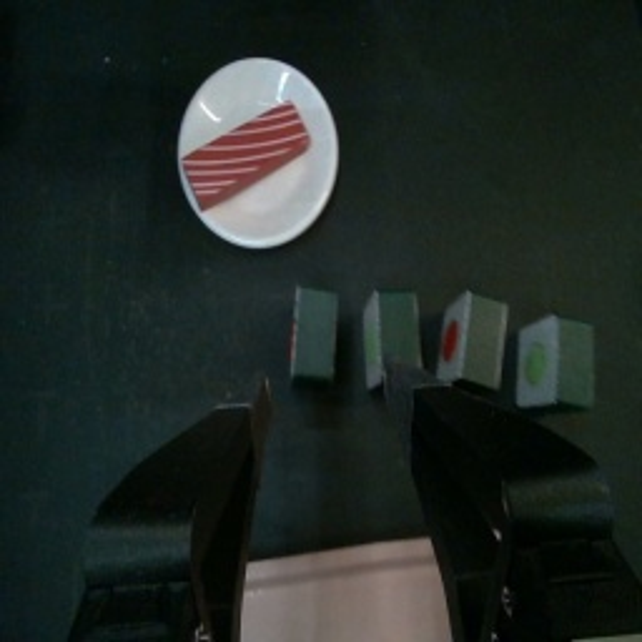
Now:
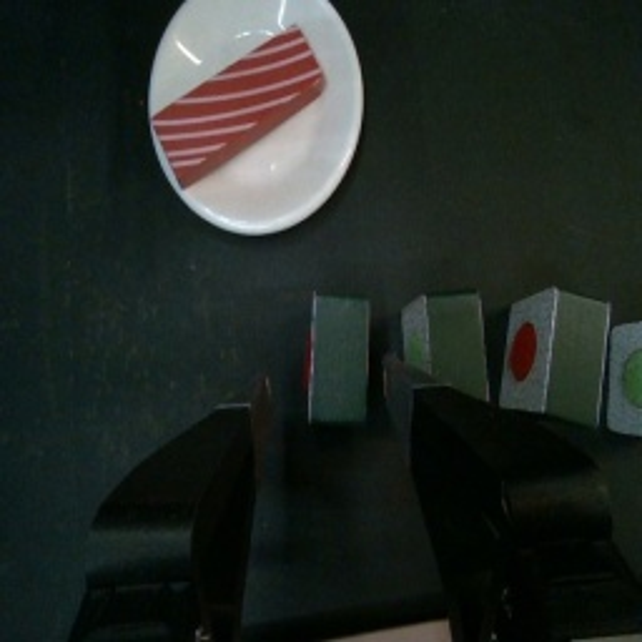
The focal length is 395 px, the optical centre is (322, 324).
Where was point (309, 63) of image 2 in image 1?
[299, 128]
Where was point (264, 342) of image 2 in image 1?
[259, 330]
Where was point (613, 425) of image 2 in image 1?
[519, 401]
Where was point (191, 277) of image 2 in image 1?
[204, 278]
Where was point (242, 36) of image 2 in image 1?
[249, 105]
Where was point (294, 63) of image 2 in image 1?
[288, 127]
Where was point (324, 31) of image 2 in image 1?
[311, 105]
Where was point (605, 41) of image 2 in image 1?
[514, 127]
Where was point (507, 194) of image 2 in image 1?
[444, 230]
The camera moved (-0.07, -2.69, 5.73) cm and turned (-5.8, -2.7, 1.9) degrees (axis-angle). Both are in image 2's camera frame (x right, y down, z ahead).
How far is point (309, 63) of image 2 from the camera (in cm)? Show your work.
In image 1: (299, 128)
Lens distortion: small, but non-square pixels can throw off triangulation
Depth by eye ~ 18.6 cm
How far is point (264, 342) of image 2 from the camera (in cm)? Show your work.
In image 1: (259, 330)
Lens distortion: small
With the camera's turn undone = (259, 330) rotated by (5.8, 2.7, -1.9) degrees = (277, 292)
Parallax in y = 292 - 342 = -50 px
Pixels from centre = 292 - 324 = -32 px
Depth = (focal length * move down - pixels from centre * move ahead) / parallax = (395 * (-2.69) - (-32) * 5.73) / (-50) = (-1062.55 - (-183.36)) / (-50) = -879.19 / (-50) = 17.6 cm
